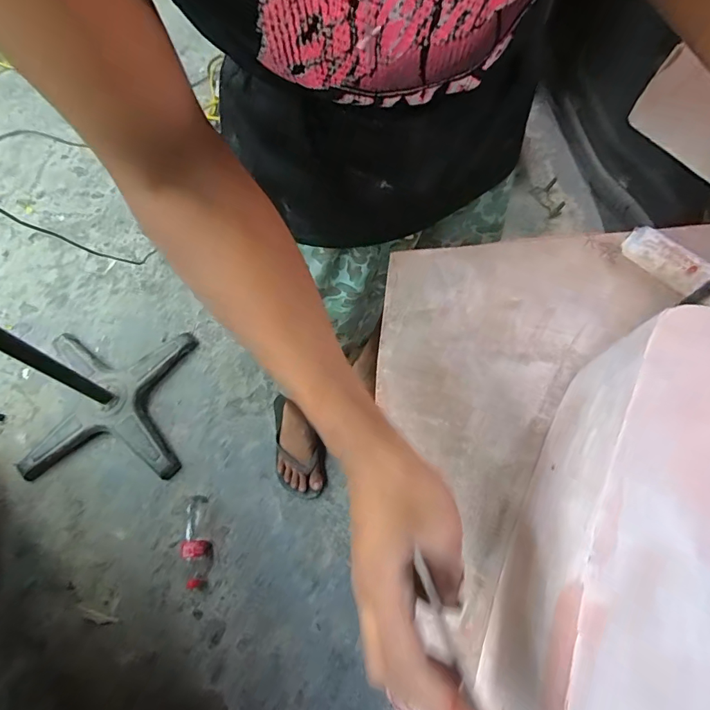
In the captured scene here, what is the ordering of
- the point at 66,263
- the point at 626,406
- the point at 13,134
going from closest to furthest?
1. the point at 626,406
2. the point at 66,263
3. the point at 13,134

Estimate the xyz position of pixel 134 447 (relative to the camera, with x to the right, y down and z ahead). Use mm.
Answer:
(-575, 242, 1114)

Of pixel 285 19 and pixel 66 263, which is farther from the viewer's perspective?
pixel 66 263

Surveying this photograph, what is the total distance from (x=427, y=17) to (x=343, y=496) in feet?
3.261

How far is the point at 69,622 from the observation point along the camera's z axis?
100.0cm

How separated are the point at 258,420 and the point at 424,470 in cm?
96.1

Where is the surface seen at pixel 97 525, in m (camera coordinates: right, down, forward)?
(-0.643, 0.426, 1.069)

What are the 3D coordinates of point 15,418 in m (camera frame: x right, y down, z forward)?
(-0.933, 0.174, 1.178)

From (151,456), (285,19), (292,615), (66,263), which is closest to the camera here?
(285,19)

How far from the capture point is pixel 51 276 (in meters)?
1.337

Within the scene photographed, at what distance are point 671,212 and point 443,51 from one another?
1.014 meters

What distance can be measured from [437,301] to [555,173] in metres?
1.227

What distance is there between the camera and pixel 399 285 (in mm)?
464

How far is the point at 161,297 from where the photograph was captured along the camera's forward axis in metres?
1.294

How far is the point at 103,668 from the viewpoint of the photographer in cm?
92.8

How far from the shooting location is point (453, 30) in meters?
0.263

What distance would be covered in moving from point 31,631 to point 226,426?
24.40 inches

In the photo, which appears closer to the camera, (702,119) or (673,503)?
(673,503)

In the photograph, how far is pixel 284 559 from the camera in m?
1.035

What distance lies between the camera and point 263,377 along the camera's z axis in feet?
3.952

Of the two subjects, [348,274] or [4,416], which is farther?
[4,416]

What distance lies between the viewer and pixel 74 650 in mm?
950

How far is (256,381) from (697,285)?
99.7 cm
